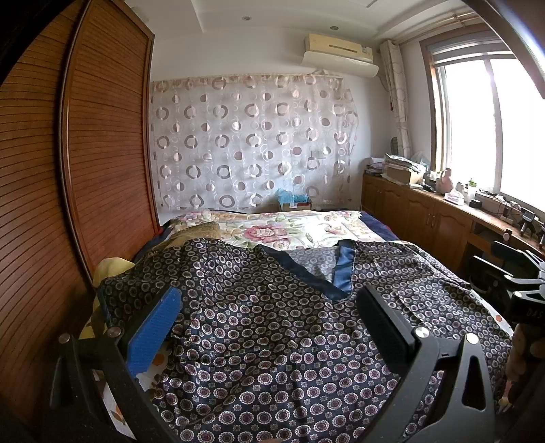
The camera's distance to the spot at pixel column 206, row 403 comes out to 0.16 m.
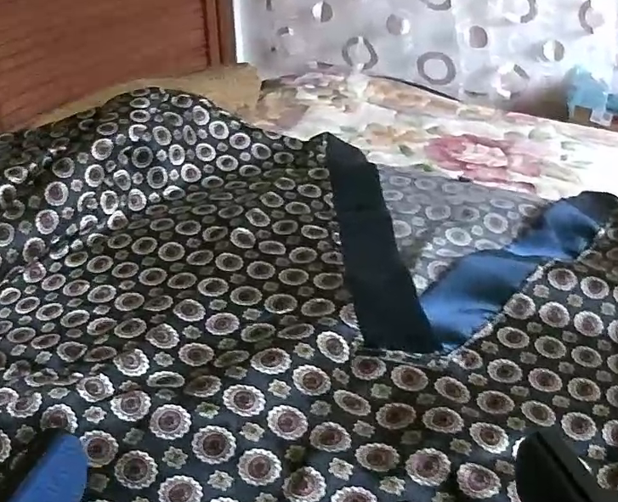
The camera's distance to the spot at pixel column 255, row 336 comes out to 0.27 m.
